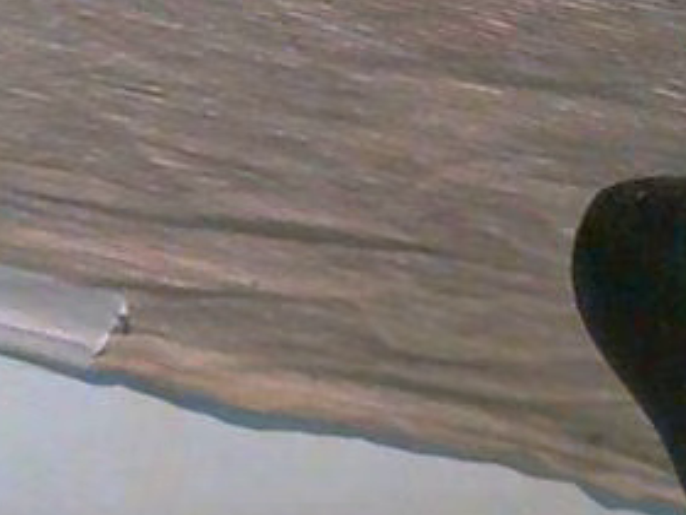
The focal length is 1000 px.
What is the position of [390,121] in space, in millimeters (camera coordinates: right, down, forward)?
(10, -30, 216)

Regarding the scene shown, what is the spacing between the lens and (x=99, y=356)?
28.9cm

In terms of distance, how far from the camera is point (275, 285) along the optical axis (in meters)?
0.259

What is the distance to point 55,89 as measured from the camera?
0.711ft

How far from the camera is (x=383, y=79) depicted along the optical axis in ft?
0.683

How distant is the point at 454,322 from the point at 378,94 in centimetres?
7.5

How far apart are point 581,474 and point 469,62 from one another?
0.147 m

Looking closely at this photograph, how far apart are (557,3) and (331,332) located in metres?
0.112

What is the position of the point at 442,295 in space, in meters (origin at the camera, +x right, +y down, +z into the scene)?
(0.024, 0.009, 0.255)

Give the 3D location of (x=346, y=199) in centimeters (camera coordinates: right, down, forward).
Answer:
(0.0, -1.4, 23.4)

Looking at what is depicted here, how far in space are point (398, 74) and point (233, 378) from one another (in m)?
0.118

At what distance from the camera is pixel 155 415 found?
30.5 cm

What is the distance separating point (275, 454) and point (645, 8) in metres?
0.180

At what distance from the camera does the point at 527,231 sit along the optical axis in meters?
0.236

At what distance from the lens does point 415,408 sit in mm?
290

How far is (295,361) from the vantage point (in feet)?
0.921

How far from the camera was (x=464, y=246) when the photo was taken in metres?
0.242
